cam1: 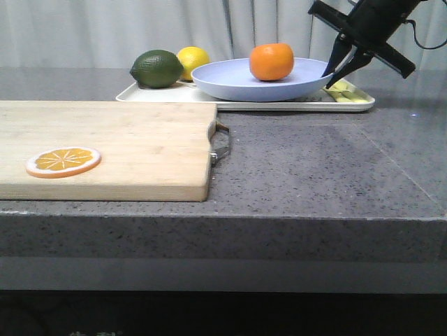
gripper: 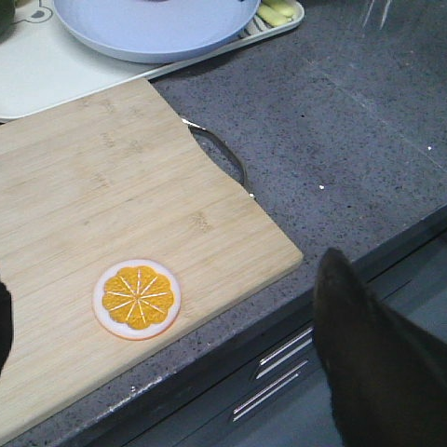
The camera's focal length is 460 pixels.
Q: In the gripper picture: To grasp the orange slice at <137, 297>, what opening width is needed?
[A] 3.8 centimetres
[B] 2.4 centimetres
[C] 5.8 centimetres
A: [C]
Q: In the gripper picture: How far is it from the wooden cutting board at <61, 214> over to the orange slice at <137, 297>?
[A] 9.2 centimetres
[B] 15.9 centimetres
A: [A]
